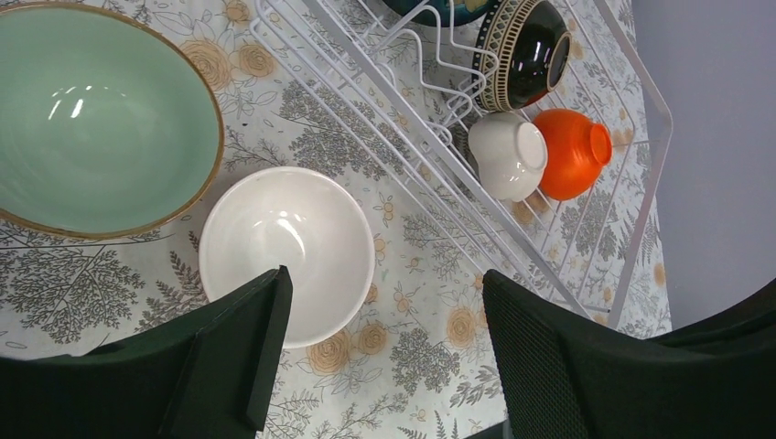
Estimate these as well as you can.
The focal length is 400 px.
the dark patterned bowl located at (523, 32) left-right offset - Right: 0.12 m
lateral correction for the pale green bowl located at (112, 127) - Left
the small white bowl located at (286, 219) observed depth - 0.29 m
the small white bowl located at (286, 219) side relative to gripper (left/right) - Left
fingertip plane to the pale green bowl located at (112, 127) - 0.13 m
